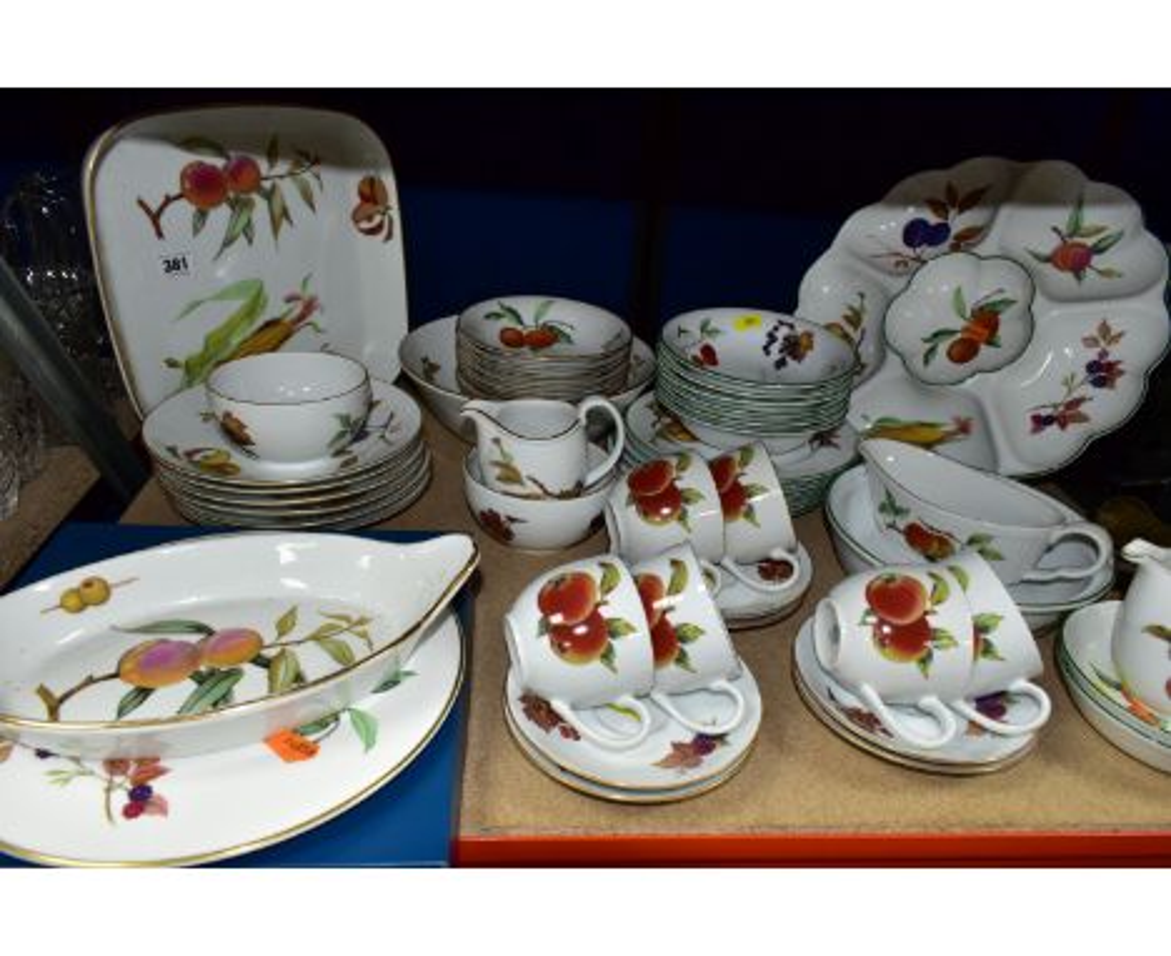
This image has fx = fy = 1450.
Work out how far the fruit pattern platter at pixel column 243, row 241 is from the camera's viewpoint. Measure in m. 1.33
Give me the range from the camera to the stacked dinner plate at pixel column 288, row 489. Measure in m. 1.20
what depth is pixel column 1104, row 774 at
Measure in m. 1.07
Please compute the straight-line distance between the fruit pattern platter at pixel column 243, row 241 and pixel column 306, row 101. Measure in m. 0.15
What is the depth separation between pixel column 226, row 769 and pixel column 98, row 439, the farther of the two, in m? 0.29
